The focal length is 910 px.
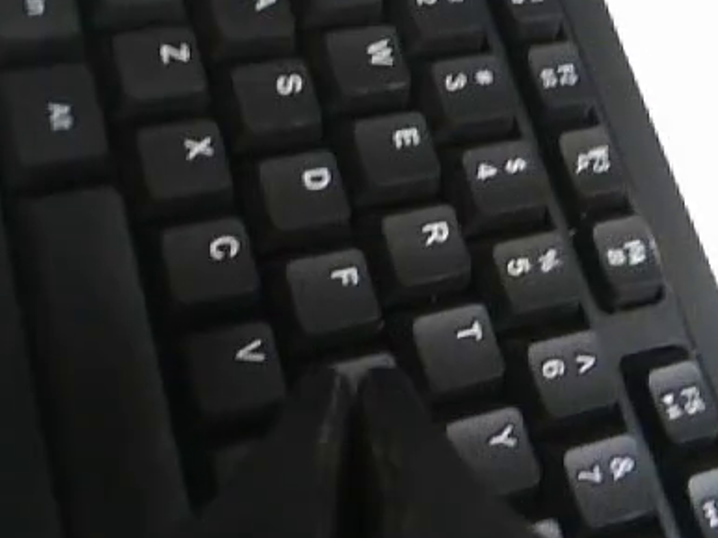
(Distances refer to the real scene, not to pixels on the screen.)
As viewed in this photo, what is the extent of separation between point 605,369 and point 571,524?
0.090 ft

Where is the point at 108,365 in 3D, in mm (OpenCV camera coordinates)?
(-40, 15, 145)

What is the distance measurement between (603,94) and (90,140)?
10.1 cm

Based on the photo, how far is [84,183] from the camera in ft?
0.51

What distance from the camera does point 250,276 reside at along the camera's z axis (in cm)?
15.4

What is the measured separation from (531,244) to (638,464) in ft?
0.14

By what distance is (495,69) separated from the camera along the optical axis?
17.8 centimetres

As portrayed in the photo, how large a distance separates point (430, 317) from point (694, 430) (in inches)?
2.02

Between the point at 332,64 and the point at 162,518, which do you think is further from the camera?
the point at 332,64

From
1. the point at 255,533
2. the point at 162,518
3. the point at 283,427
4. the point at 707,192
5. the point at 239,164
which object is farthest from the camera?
the point at 707,192

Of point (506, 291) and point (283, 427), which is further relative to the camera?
point (506, 291)

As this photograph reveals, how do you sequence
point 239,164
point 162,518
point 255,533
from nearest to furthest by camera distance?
point 255,533 → point 162,518 → point 239,164

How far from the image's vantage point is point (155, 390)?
0.478 feet

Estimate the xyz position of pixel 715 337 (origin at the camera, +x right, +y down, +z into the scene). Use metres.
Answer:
(0.067, 0.013, 0.175)

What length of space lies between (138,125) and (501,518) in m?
0.10

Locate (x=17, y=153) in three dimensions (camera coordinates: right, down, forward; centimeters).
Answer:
(-5.7, -1.9, 15.1)

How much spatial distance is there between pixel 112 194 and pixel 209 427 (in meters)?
0.04

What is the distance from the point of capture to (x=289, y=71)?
0.17 metres

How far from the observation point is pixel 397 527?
79mm

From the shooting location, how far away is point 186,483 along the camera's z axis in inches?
5.68

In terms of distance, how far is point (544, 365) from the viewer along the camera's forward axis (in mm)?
162

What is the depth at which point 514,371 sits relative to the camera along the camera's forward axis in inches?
6.44

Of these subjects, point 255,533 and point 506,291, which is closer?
point 255,533
